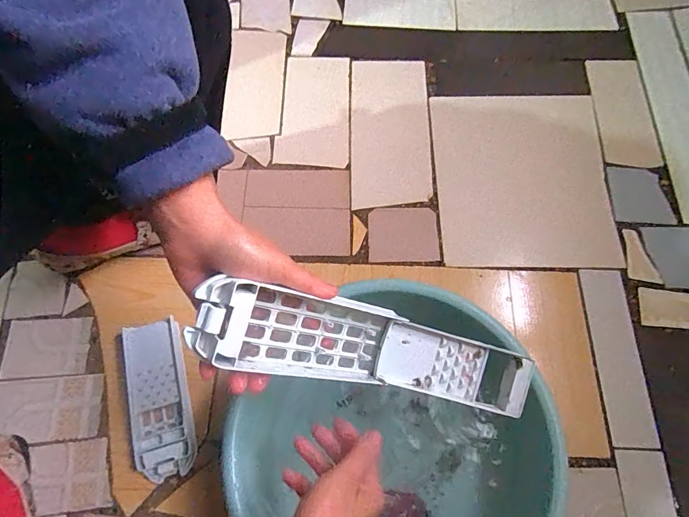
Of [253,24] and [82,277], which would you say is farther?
[253,24]

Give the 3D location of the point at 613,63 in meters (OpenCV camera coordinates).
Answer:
(0.490, -0.355, 0.764)

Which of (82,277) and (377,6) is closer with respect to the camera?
(82,277)

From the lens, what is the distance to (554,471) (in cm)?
40.9

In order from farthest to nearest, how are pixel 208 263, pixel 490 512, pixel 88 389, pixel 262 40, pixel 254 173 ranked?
pixel 262 40, pixel 254 173, pixel 88 389, pixel 490 512, pixel 208 263

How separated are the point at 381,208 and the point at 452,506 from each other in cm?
40.3

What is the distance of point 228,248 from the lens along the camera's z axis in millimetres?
291

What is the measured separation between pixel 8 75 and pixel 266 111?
50.4 cm

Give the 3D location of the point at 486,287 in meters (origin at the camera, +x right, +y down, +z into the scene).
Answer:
(0.203, 0.041, 0.599)

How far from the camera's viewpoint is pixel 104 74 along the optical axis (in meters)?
0.241

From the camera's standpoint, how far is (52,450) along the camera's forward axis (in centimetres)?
50.8

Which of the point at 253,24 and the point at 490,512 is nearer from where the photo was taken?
the point at 490,512

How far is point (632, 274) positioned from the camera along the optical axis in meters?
0.598

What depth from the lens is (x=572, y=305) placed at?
1.920 ft

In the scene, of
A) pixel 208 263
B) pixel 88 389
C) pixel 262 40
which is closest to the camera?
pixel 208 263

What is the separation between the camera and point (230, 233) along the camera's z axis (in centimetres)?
29.0

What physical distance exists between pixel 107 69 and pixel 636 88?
83.3 cm

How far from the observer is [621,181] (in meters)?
0.661

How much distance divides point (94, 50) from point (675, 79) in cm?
89.2

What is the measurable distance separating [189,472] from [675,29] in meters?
1.071

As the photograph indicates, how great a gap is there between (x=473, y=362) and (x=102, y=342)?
0.475m

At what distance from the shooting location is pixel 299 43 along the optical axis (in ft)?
2.570

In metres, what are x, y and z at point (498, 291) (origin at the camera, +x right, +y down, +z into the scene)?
(0.219, 0.047, 0.596)
